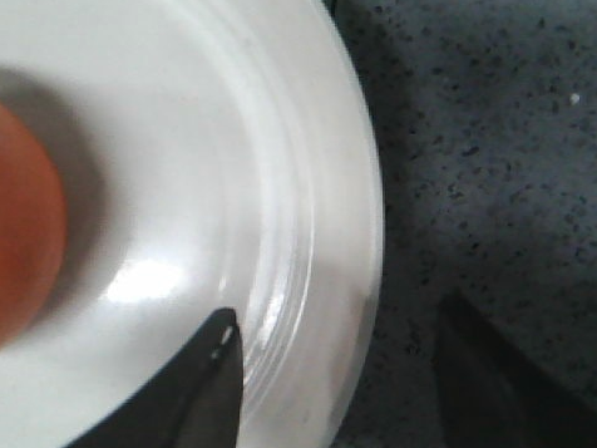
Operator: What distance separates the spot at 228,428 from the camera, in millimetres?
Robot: Depth: 101 mm.
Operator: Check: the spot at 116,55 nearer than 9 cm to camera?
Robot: no
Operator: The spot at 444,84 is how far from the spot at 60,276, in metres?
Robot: They're about 0.114 m apart.
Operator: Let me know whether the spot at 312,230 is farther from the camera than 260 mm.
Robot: no
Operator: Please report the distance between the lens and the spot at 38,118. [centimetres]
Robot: 16.8 cm.
